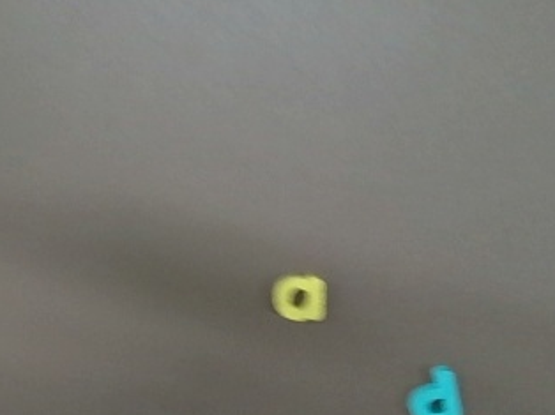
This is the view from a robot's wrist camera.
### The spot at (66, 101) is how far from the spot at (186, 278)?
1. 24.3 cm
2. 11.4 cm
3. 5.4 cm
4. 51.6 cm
2.

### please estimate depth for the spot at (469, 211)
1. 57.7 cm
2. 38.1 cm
2.

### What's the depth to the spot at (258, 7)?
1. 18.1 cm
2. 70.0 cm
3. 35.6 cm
3.

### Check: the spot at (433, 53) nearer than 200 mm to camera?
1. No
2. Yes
1.

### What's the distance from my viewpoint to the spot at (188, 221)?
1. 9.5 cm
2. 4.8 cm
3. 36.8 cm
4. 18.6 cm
3.

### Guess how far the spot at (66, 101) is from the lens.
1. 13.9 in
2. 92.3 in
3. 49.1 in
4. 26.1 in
1.

